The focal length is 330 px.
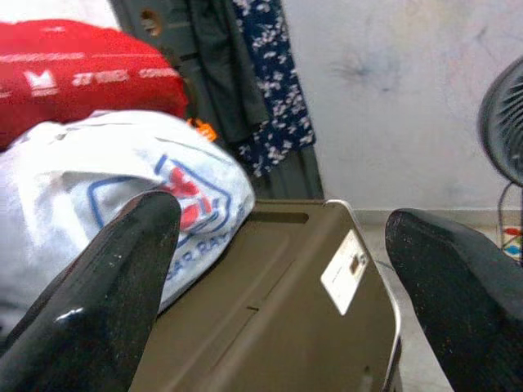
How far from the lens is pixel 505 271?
63mm

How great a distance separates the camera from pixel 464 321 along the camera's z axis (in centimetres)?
6.8

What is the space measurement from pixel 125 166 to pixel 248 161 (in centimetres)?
77.0

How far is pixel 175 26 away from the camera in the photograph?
88.2 centimetres

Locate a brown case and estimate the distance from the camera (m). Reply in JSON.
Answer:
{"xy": [286, 286], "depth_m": 0.328}

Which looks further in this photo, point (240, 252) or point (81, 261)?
point (240, 252)

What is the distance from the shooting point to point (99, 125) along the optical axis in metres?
0.385

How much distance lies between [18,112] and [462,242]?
431mm

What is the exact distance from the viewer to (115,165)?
322mm

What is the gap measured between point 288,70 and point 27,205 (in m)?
1.067

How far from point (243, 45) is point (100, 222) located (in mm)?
773

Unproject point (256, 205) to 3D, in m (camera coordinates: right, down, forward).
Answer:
(-0.012, 0.015, 0.501)

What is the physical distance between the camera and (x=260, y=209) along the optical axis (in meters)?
0.486

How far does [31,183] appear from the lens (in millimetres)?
303

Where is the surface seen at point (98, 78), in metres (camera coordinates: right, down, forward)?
(-0.207, -0.147, 0.414)

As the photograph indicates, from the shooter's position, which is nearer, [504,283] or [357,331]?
[504,283]

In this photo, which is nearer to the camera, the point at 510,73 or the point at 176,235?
the point at 176,235

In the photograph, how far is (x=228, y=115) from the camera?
3.233 feet
